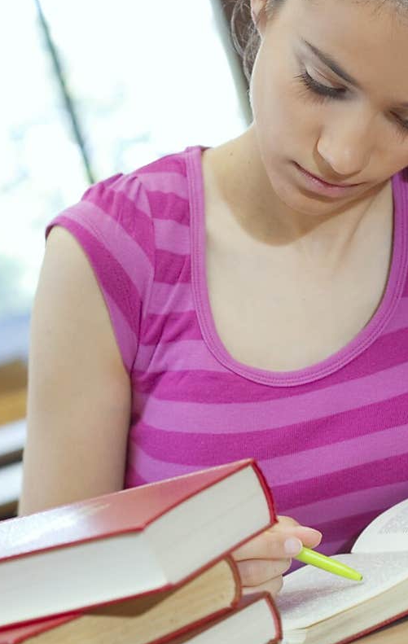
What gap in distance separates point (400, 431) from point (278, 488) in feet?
0.46

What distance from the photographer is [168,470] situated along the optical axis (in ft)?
3.91

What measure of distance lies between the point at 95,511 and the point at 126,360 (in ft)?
1.81

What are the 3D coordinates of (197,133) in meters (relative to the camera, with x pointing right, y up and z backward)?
(-0.02, 0.55, -3.42)

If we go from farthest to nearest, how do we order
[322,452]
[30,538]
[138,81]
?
[138,81] → [322,452] → [30,538]

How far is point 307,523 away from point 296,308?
0.23 meters

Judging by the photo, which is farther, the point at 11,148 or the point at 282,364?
the point at 11,148

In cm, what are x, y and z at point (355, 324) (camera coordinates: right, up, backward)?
(16, 0, -123)

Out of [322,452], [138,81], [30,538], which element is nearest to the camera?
[30,538]

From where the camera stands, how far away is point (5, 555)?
60 cm

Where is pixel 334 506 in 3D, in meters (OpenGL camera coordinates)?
(0.13, -0.19, -1.17)

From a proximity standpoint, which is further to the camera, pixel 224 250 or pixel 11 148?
pixel 11 148

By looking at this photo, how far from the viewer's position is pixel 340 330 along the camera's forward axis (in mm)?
1225

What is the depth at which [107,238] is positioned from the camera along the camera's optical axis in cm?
120

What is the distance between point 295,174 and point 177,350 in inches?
8.8

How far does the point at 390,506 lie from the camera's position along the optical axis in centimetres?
118

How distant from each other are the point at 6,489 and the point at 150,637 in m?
1.45

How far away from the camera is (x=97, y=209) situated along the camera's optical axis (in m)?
1.23

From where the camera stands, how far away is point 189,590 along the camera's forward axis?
0.64 m

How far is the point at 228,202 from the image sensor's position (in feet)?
4.24

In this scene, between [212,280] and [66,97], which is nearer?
[212,280]

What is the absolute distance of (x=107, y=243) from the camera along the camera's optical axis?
1200 millimetres

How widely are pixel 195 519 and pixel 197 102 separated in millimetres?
2894
